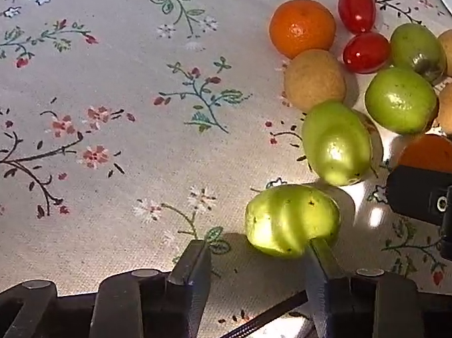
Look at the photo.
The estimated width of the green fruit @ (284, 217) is 3.3 cm.
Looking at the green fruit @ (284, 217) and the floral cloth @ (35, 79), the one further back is the floral cloth.
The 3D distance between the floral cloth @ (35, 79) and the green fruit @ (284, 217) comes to 12.7 cm.
